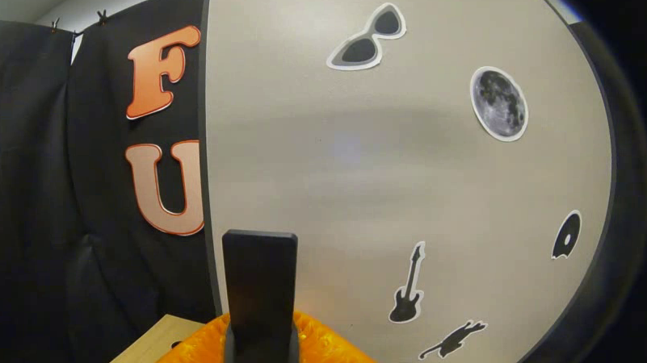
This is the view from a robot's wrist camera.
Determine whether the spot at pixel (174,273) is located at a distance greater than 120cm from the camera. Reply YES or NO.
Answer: NO
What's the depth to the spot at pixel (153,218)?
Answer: 54.3cm
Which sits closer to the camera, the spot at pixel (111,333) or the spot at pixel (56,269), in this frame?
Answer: the spot at pixel (56,269)
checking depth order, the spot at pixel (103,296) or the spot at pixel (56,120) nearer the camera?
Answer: the spot at pixel (56,120)
